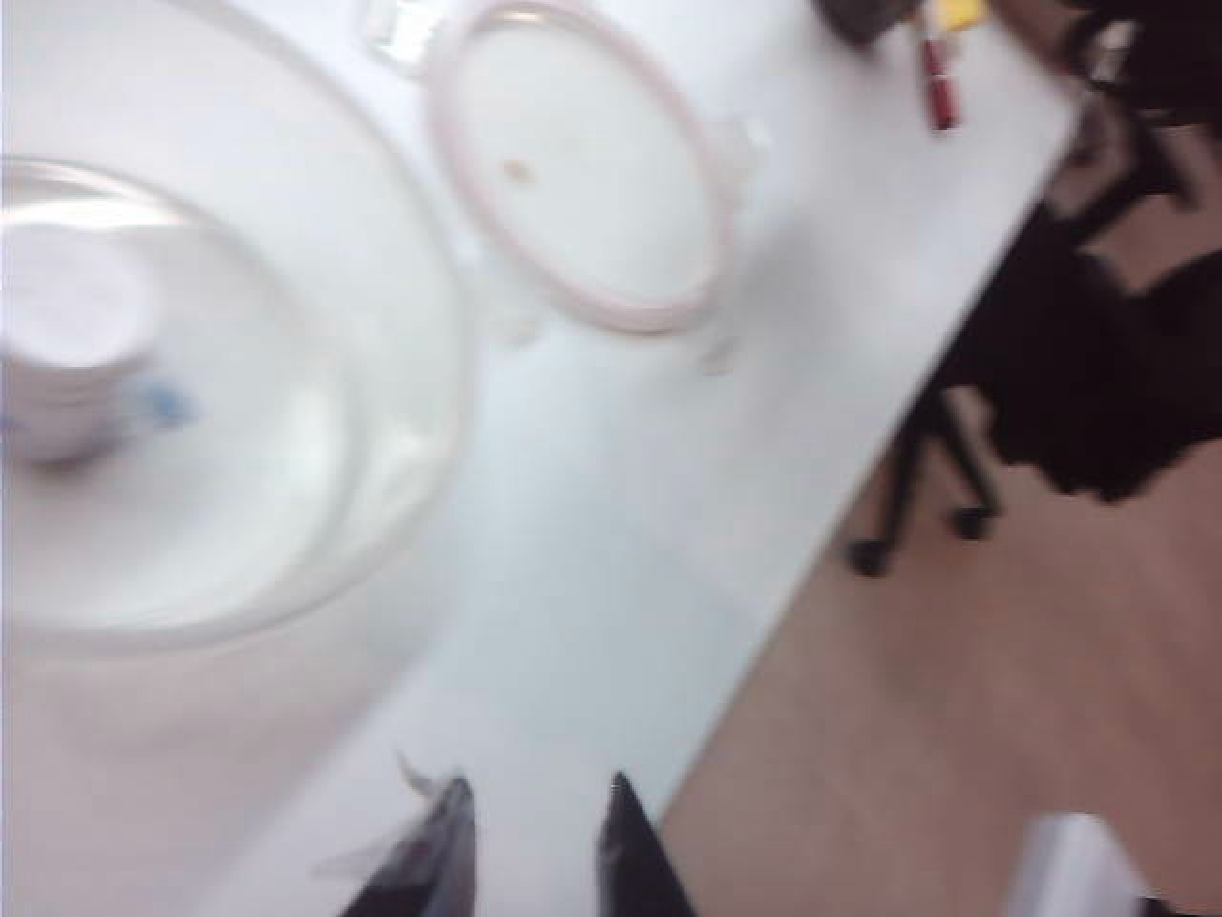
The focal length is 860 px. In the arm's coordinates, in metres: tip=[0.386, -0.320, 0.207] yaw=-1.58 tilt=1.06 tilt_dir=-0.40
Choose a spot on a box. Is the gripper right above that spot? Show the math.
Box: pixel (289, 554)
Going straight down, the gripper lands at: (210, 830)
Error right in the image ≈ 0.005 m
Error up in the image ≈ 0.073 m
Image right, in the arm's axes = (cos(yaw), sin(yaw)) = (cos(-1.58), sin(-1.58)) = (-0.009, -1.000)
Image up, in the arm's axes = (-sin(yaw), cos(yaw)) = (1.000, -0.009)
Move = error right × image right + error up × image up = 0.005 × (-0.009, -1.000) + 0.073 × (1.000, -0.009) = (0.073, -0.006) m
Target = tip + move = (0.386, -0.320) + (0.073, -0.006) = (0.459, -0.326) m
Distance to move = √(0.073² + (-0.006)²) = 0.073 m
Lined up (within 0.02 m)? 0.073 ≥ 0.02, so no
